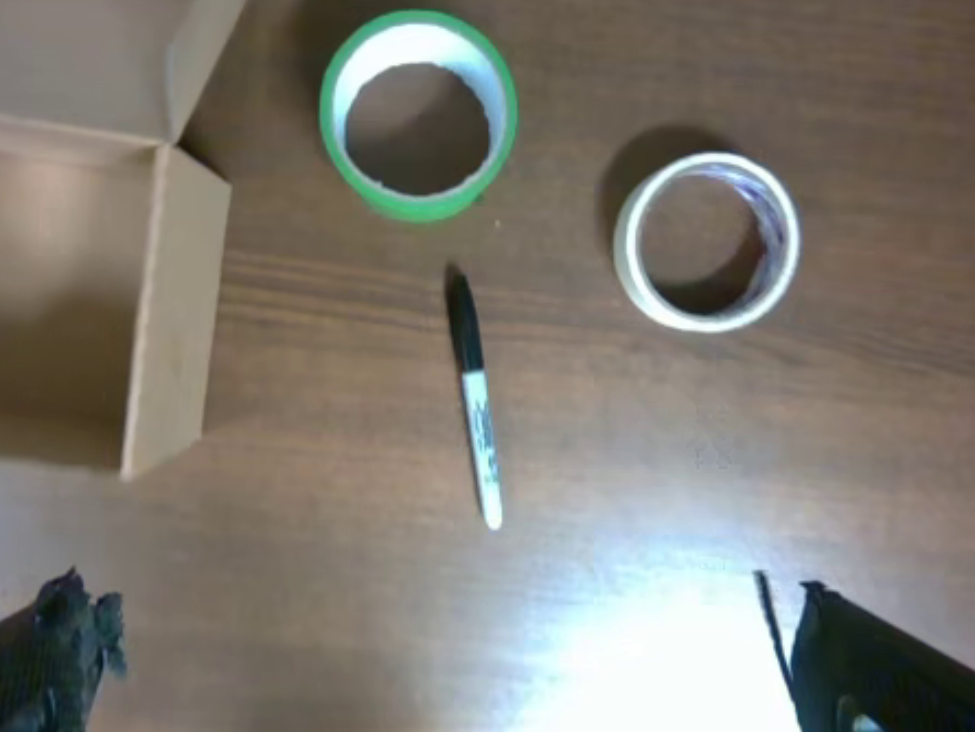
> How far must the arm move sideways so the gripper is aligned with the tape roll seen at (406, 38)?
0.8 inches left, more or less.
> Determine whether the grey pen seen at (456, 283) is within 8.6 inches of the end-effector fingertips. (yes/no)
no
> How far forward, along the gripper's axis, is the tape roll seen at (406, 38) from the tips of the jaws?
Around 11.6 inches forward.
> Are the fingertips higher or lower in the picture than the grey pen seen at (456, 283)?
The fingertips are lower in the picture.
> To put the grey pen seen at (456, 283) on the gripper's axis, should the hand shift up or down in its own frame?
Go down.
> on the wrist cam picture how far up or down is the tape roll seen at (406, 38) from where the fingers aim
Roughly 2.9 inches up.
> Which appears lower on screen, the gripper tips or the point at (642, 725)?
The point at (642, 725) is lower in the shot.
